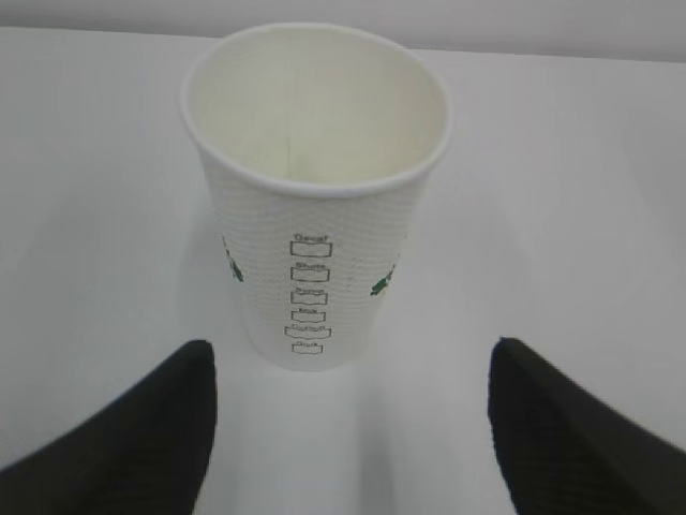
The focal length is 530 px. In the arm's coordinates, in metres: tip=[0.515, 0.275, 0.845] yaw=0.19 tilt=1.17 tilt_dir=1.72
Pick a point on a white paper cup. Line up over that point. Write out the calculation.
White paper cup: pixel (317, 123)
Going straight down, the gripper lands: below the picture
Offset right in the picture ≈ -0.013 m
Offset up in the picture ≈ 0.123 m
Picture right, in the arm's axes = (cos(yaw), sin(yaw)) = (cos(0.19), sin(0.19)) = (0.982, 0.189)
Picture up, in the arm's axes = (-sin(yaw), cos(yaw)) = (-0.189, 0.982)
Move = offset right × picture right + offset up × picture up = -0.013 × (0.982, 0.189) + 0.123 × (-0.189, 0.982) = (-0.036, 0.118) m
Target = tip + move = (0.515, 0.275) + (-0.036, 0.118) = (0.479, 0.393) m
Distance to move = √((-0.036)² + 0.118²) = 0.123 m
Lined up already (within 0.02 m)? 0.123 ≥ 0.02, so no
